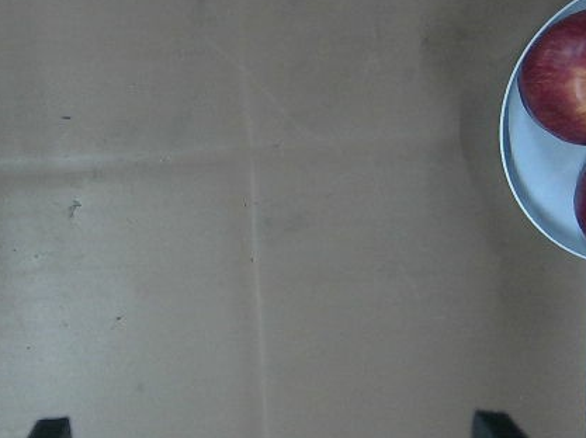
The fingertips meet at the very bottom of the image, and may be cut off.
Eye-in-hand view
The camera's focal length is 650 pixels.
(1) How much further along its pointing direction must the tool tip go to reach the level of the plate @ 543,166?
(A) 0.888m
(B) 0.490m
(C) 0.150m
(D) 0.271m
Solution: D
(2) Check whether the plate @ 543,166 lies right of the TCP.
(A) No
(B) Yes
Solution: B
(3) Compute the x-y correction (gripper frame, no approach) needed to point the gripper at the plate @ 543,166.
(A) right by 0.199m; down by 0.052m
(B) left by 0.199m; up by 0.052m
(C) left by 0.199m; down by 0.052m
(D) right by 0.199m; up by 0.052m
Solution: D
